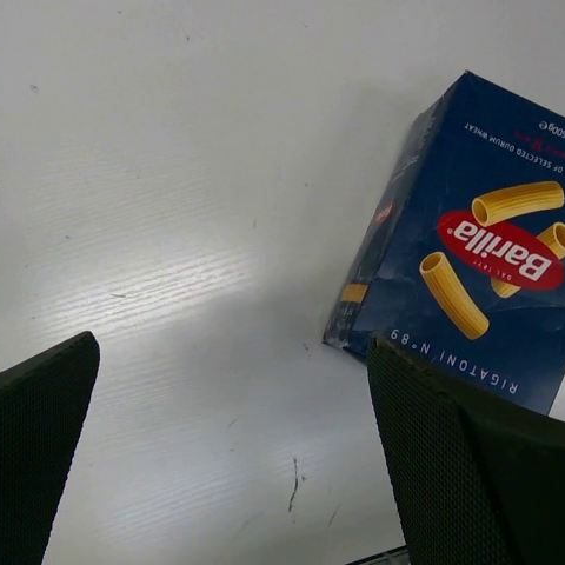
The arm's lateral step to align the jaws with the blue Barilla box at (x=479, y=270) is 0.15 meters to the right.
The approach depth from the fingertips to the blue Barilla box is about 0.11 meters.
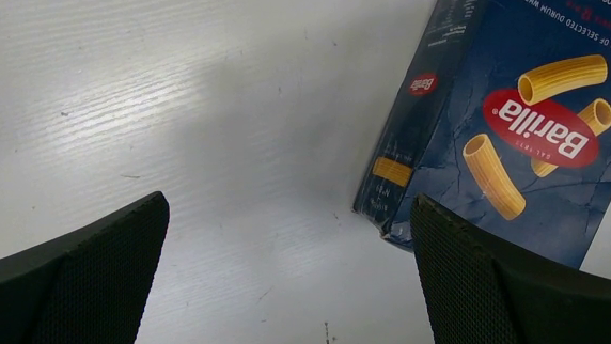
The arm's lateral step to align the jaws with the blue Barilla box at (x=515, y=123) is 0.13 meters to the right.
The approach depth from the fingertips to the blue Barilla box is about 0.09 meters.
